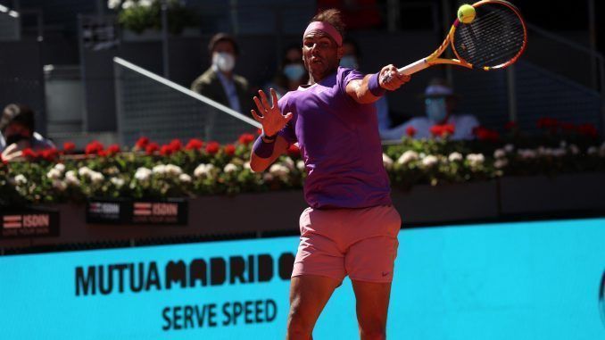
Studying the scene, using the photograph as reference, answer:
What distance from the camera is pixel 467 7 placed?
28.8 ft

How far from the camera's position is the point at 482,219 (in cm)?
1487

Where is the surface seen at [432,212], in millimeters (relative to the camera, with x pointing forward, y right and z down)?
(15156, 943, 311)

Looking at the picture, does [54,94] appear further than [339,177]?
Yes

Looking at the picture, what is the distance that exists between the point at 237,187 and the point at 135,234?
1.11 meters

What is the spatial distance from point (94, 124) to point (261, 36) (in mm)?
2487

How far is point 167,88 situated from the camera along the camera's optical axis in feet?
59.2

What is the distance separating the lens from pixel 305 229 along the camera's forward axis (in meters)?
9.91

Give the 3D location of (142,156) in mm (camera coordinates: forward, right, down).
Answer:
(15289, -1173, -98)

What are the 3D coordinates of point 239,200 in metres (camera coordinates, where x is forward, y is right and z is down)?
(14.55, -0.44, 0.21)

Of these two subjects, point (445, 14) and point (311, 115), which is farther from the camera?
point (445, 14)

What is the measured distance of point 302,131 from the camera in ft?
32.1

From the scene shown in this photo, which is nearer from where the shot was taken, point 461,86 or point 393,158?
point 393,158

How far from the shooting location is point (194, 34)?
22.3 meters

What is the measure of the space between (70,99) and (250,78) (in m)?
1.97

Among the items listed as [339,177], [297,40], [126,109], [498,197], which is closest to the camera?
[339,177]

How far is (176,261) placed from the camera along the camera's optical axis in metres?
12.8

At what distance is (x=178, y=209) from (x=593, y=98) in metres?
7.75

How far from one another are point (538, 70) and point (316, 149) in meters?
12.1

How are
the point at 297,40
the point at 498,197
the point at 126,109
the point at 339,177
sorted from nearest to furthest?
the point at 339,177
the point at 498,197
the point at 126,109
the point at 297,40

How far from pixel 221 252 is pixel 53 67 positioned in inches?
335

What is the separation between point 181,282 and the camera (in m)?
12.8

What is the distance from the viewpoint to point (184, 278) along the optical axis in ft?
41.9
